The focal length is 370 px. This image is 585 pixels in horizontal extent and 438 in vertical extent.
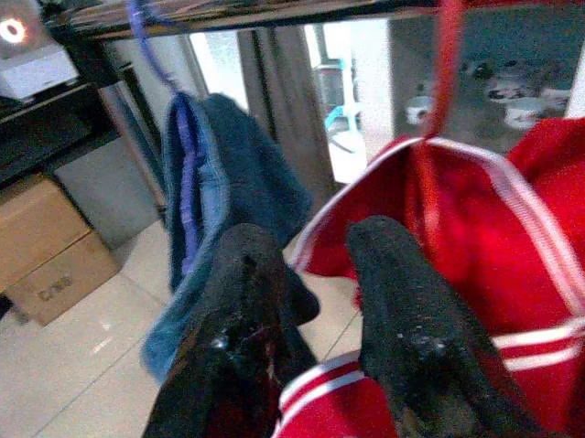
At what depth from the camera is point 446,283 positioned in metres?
0.07

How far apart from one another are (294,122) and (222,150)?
0.76 m

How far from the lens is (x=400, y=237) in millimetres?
85

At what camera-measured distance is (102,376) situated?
3.468 ft

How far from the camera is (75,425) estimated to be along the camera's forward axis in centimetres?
95.7

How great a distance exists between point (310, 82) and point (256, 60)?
0.16 metres

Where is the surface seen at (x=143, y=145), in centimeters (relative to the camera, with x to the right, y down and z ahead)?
(-14.4, -7.1, 35.7)

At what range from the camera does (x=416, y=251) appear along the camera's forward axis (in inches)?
3.15

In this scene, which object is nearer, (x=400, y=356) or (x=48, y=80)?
(x=400, y=356)

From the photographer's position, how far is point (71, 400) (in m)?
1.02

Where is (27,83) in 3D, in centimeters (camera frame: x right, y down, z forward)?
(-78.3, -40.1, 108.7)

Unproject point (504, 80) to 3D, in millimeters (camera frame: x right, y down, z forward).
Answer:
(360, -236, 618)

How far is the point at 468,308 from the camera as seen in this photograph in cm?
6.7

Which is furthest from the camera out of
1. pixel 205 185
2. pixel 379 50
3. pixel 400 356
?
pixel 379 50

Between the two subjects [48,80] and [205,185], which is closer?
[205,185]

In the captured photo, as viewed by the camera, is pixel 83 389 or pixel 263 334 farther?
pixel 83 389

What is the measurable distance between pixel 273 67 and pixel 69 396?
1.05 metres

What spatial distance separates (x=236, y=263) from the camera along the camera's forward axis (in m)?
0.08

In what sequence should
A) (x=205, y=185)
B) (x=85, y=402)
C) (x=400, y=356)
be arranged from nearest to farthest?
1. (x=400, y=356)
2. (x=205, y=185)
3. (x=85, y=402)

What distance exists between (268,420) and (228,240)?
4.0cm

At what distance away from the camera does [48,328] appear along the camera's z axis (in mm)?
1265

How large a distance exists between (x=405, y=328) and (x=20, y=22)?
1345 mm

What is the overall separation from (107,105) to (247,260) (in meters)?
0.32
